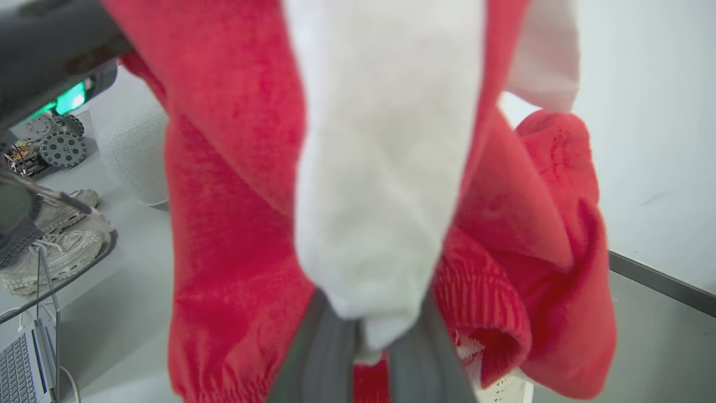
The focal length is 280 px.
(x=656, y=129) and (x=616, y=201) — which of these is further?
(x=616, y=201)

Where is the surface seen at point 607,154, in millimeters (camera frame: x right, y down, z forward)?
(376, -68, 413)

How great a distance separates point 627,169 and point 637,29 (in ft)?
0.63

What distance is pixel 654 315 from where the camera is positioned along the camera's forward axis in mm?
470

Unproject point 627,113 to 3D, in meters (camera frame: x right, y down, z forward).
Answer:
(0.365, -0.117, 0.366)

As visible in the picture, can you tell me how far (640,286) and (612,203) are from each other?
20.9cm

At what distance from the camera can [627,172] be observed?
0.40 meters

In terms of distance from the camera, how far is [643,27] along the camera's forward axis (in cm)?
30.9

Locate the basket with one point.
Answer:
(505,385)

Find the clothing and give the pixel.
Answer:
(234, 196)

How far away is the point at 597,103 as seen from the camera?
0.39 m

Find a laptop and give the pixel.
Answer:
(22, 358)

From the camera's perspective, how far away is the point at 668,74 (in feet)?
1.02

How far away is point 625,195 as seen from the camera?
1.386ft

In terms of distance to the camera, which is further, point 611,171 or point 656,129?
point 611,171

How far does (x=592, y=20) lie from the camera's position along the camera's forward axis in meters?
0.34

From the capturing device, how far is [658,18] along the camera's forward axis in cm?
29.4

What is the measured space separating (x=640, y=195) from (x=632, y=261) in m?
0.14

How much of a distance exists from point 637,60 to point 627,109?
6.5 centimetres
